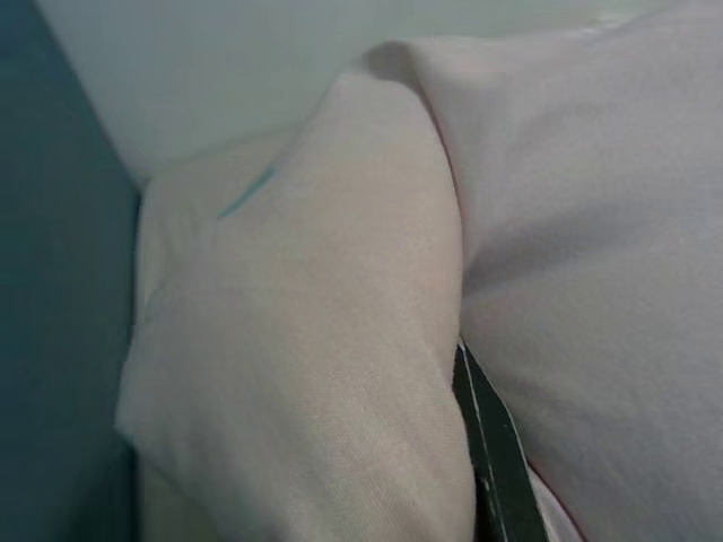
The distance between the lens and the spot at (x=552, y=435) is 77 mm.
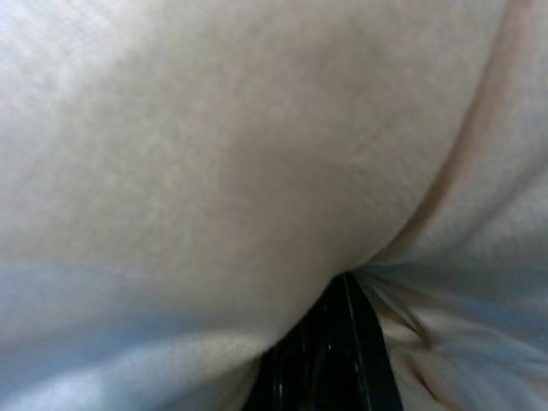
The distance between the lens and the spot at (x=169, y=345) is 61 mm.
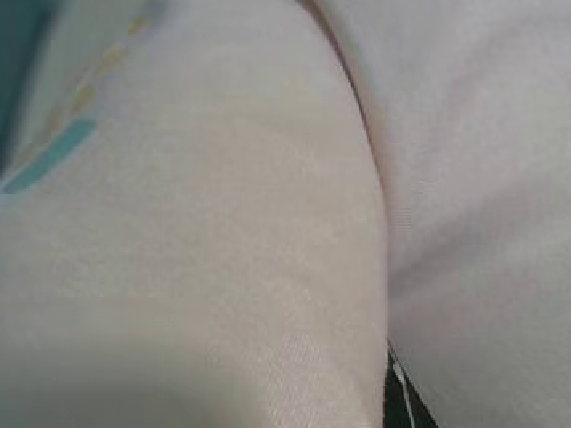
The distance between the lens and the spot at (x=501, y=53) is 108 mm.
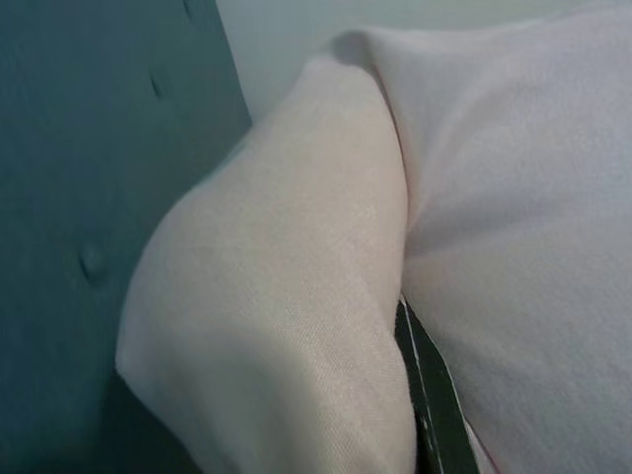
The distance between the lens and the spot at (x=210, y=355) is 61 mm.
